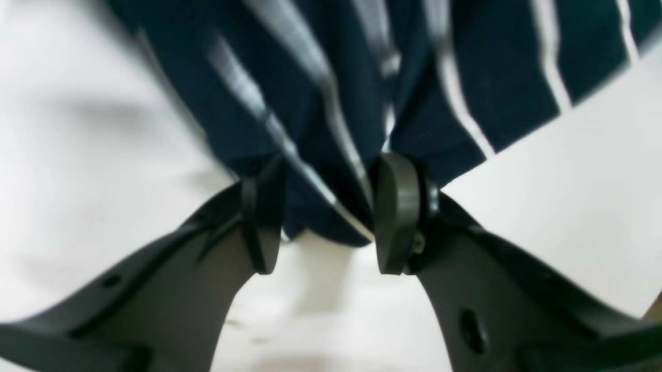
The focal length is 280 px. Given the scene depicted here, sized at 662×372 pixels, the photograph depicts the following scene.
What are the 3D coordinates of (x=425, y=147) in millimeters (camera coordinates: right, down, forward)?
(38, -18, 119)

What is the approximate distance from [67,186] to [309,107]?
0.12 metres

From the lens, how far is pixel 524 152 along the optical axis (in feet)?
0.42

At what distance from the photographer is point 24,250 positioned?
0.14 m

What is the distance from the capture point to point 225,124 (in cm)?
11.3

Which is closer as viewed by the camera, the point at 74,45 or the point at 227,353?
the point at 74,45

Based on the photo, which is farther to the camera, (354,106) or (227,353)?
(227,353)

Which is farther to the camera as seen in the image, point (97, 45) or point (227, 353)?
point (227, 353)

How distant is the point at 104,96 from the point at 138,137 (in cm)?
2.1

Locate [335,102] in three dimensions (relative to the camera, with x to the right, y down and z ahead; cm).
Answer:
(0.0, -3.3, 10.8)

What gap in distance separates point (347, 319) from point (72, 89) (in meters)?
0.17

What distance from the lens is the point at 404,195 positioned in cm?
8.1

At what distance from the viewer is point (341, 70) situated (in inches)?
4.12

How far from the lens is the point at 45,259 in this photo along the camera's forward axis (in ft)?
0.47

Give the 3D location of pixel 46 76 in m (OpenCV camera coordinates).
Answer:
(-0.125, -0.048, 0.118)

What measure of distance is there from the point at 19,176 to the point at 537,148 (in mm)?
243

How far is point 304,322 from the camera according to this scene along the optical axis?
0.16 m

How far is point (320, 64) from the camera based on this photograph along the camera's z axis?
4.11 inches

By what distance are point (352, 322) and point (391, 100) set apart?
0.12m

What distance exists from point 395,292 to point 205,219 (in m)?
0.11

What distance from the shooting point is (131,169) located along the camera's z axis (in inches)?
5.14
